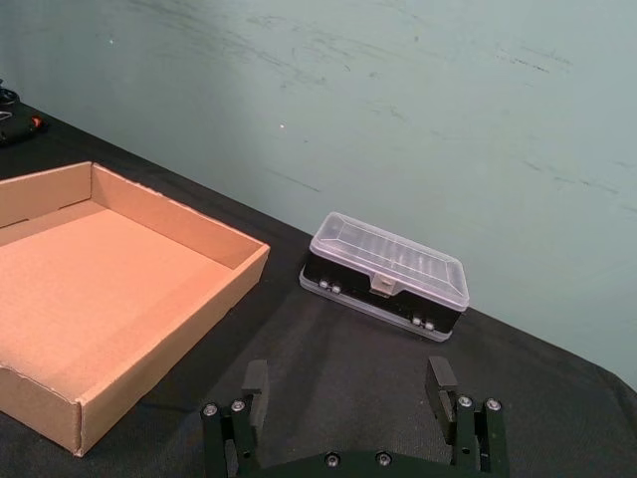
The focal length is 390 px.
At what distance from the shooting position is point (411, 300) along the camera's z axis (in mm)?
363

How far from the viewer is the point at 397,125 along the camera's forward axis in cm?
65.9

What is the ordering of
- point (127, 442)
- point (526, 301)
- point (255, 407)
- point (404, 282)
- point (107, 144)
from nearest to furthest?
point (255, 407)
point (127, 442)
point (404, 282)
point (107, 144)
point (526, 301)

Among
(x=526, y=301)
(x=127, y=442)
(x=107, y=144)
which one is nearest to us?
(x=127, y=442)

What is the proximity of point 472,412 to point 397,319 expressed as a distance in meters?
0.246

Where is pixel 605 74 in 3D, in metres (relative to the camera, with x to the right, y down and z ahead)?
(0.399, -0.230, 0.538)

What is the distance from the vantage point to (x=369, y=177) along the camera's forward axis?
708 mm

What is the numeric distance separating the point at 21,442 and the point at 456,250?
65.0 cm

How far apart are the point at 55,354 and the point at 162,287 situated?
93mm

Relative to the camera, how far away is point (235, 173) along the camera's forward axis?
801 millimetres

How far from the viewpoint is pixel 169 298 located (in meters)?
0.309

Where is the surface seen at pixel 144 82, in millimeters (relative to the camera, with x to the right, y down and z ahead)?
(-353, -323, 795)

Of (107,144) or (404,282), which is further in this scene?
(107,144)

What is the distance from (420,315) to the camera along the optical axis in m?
0.368

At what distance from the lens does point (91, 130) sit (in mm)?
891

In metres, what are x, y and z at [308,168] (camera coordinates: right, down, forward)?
(-0.018, -0.134, 0.742)

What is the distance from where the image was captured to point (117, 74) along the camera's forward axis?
31.92 inches

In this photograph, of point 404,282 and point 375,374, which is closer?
point 375,374

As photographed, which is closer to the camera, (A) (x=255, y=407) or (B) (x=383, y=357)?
(A) (x=255, y=407)

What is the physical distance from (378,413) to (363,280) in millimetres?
121

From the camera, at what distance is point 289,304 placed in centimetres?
35.5

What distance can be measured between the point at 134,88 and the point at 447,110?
625 mm

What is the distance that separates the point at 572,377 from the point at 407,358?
0.194m
